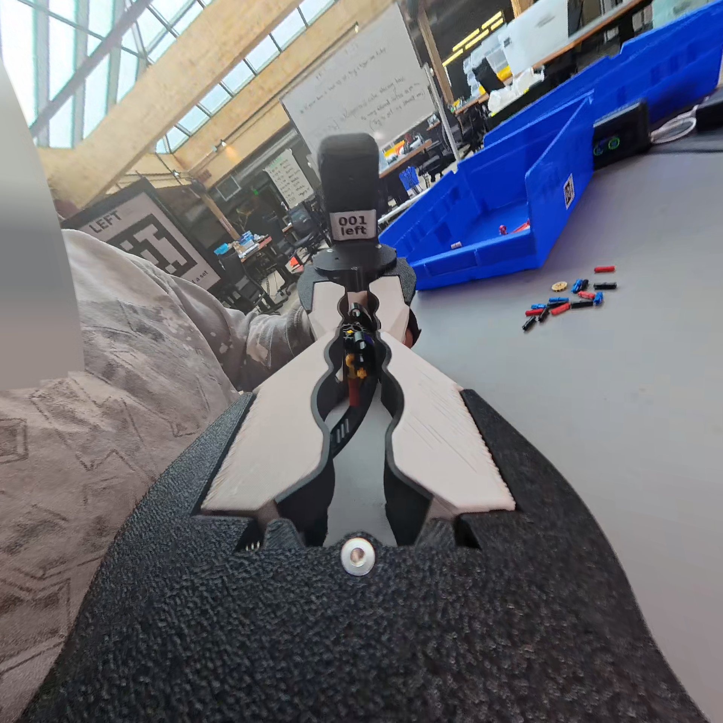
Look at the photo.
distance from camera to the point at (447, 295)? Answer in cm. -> It's roughly 42.1 centimetres from the lens.
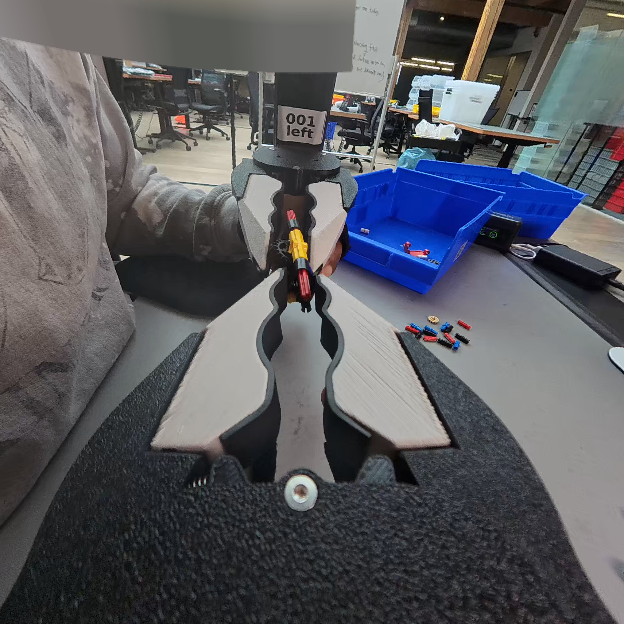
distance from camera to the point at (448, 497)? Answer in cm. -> It's roughly 5.6 centimetres from the lens.
